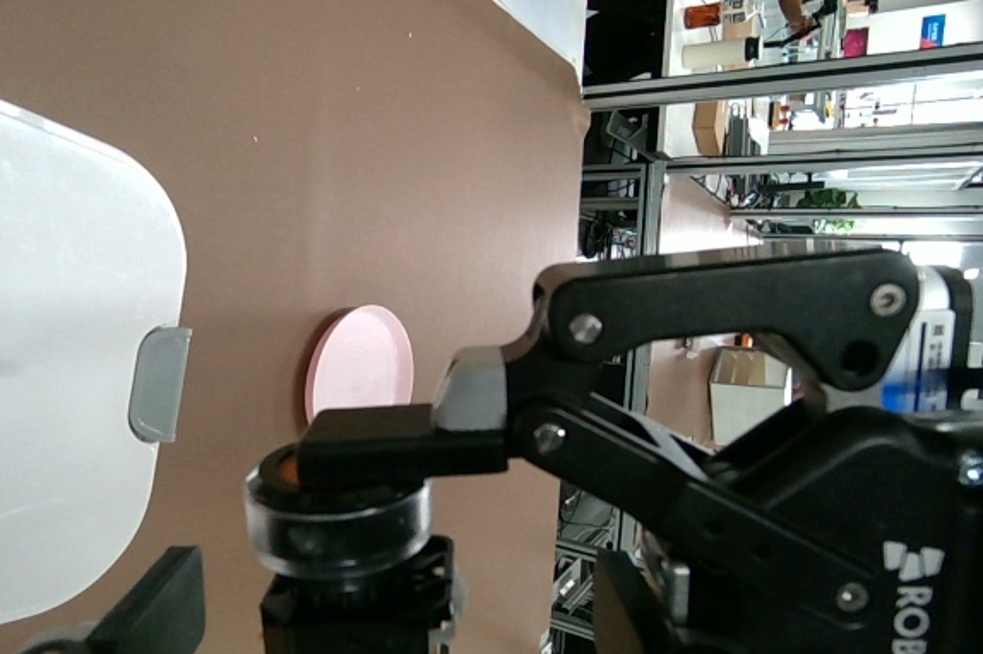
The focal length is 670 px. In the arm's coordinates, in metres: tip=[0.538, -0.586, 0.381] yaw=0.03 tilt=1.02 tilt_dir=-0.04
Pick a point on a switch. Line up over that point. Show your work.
Switch: at (345, 574)
Spot straight below the gripper: (398, 585)
Error right in the image ≈ -0.018 m
Error up in the image ≈ 0.012 m
Image right, in the arm's axes = (cos(yaw), sin(yaw)) = (cos(0.03), sin(0.03)) = (1.000, 0.030)
Image up, in the arm's axes = (-sin(yaw), cos(yaw)) = (-0.030, 1.000)
Move = error right · image right + error up · image up = -0.018 · (1.000, 0.030) + 0.012 · (-0.030, 1.000) = (-0.018, 0.011) m
New position = tip + move = (0.538, -0.586) + (-0.018, 0.011) = (0.520, -0.575) m
Distance to move = √((-0.018)² + 0.011²) = 0.021 m
Lined up before the move (within 0.02 m)? 0.021 ≥ 0.02, so no
